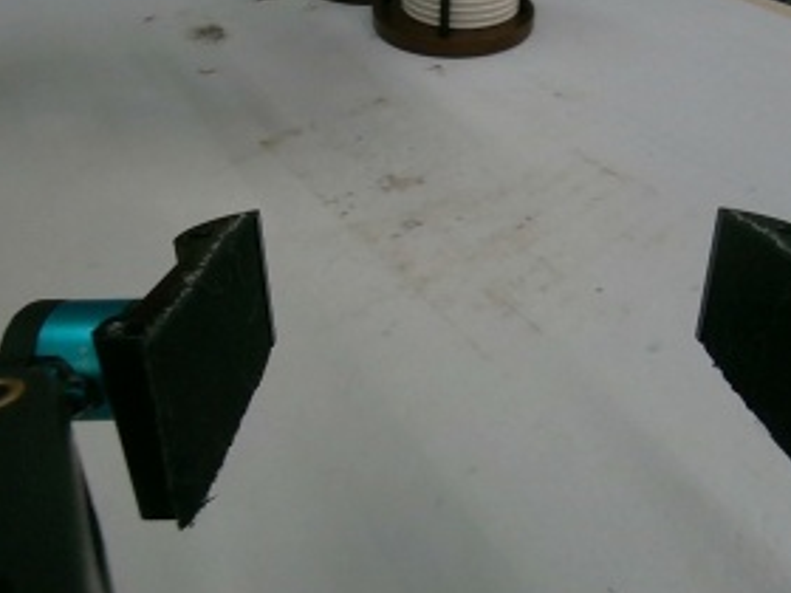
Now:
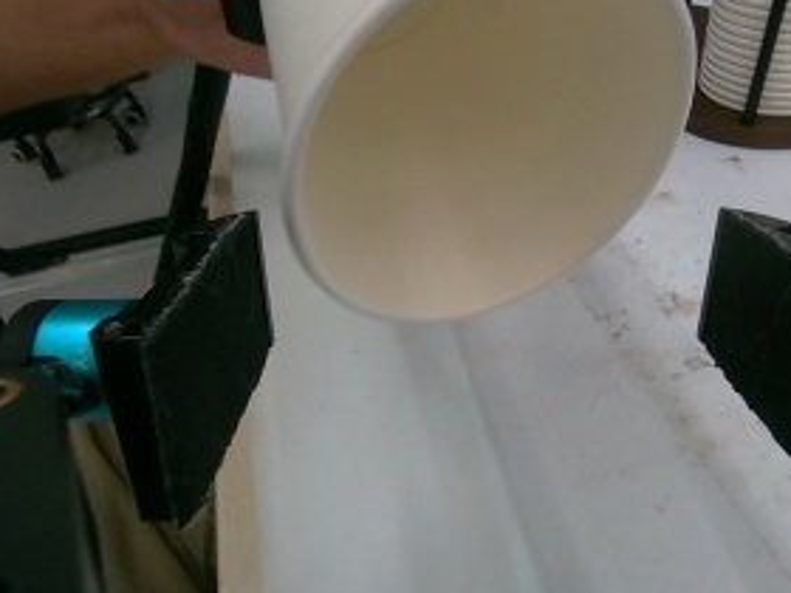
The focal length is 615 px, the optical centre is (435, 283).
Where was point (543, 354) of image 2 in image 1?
[281, 238]
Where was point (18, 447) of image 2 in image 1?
on the gripper
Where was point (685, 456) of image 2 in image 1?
[405, 293]
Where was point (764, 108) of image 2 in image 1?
[454, 22]
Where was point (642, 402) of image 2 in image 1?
[369, 260]
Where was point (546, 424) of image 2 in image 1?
[287, 292]
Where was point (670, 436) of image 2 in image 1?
[393, 281]
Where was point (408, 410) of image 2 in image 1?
hidden
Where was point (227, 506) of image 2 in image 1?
out of view
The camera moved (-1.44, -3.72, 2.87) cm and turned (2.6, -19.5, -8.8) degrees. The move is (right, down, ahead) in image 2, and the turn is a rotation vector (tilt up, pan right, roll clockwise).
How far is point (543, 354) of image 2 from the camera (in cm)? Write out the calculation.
Same point in image 1: (281, 238)
Lens distortion: small
With the camera's turn undone = (281, 238) rotated by (-2.6, 19.5, 8.8) degrees = (499, 260)
Disparity in y = 260 − 354 = -94 px
Pixels from centre = 260 − 283 = -23 px
Depth = (focal length × move down − pixels from centre × move ahead) / disparity = (615 × (-3.72) − (-23) × 2.87) / (-94) = (-2287.8 − (-66.01)) / (-94) = -2221.79 / (-94) = 23.6 cm
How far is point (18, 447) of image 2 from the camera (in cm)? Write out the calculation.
Same point in image 1: it moves with the camera, so can't triangulate
Depth by eye ≈ 6.0 cm
